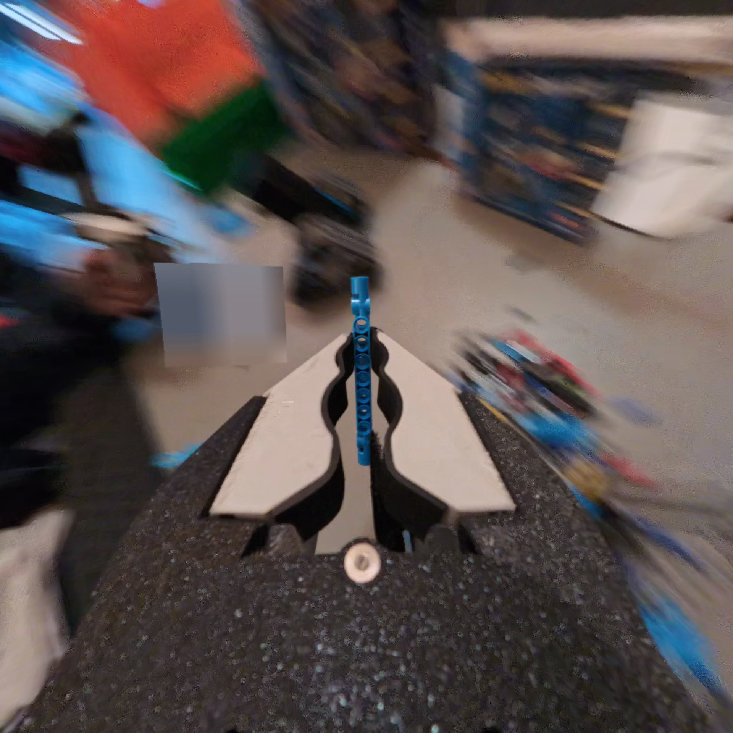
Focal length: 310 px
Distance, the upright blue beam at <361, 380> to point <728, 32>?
10.2in or so.
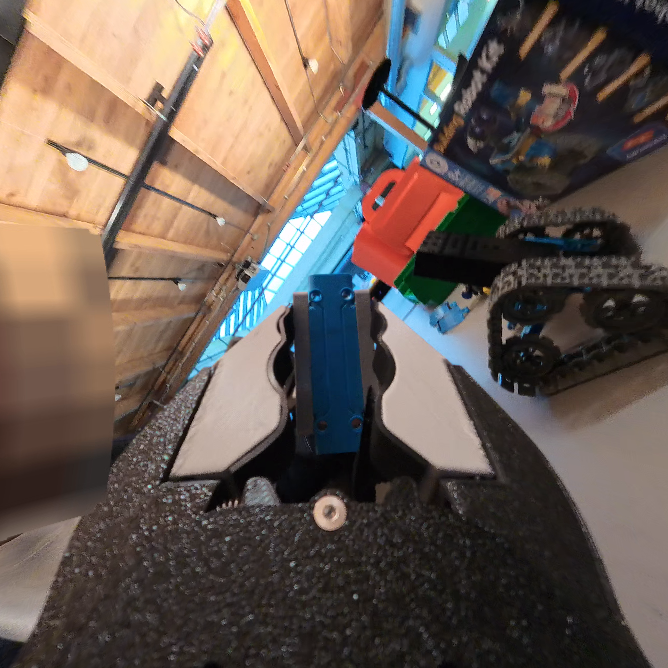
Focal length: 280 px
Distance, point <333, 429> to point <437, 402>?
2.7in or so.
